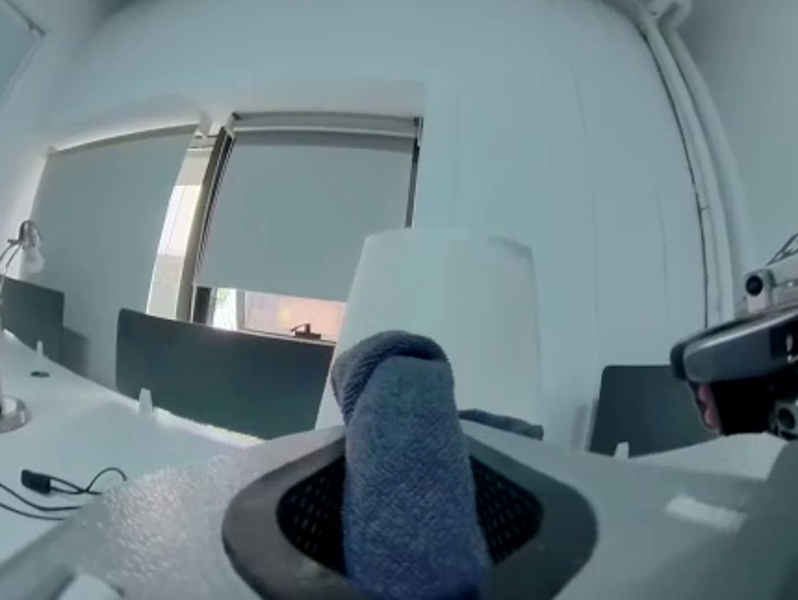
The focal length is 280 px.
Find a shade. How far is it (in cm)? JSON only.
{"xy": [461, 288], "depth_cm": 13.6}
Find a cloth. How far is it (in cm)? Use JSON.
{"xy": [403, 437], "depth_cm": 5.4}
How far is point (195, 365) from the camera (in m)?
0.56
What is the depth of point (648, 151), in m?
0.78
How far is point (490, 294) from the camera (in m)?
0.14
